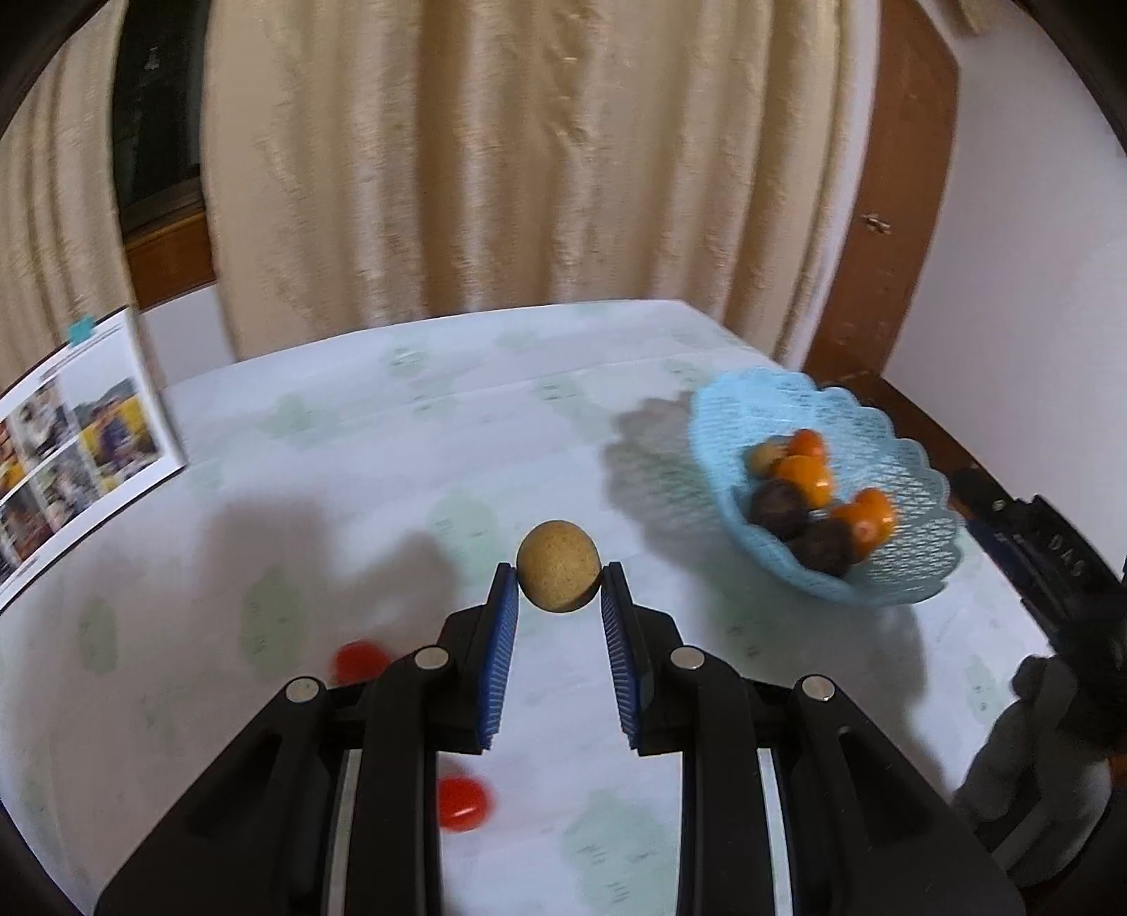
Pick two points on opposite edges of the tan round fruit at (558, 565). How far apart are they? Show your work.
Real span ≈ 2.7 cm
Edge pixels: (547, 521), (570, 612)
Span in the image = √((570 - 547)² + (612 - 521)²) = 94 px
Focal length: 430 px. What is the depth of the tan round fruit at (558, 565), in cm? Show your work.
Depth = focal length × real span / span in the image = 430 × 2.7 / 94 = 12.4 cm
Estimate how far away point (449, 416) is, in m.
0.326
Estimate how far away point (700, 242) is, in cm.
75.0
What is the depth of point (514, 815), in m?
0.136
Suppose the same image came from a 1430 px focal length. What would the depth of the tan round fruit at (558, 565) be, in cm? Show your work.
Depth = focal length × real span / span in the image = 1430 × 2.7 / 94 = 41.1 cm
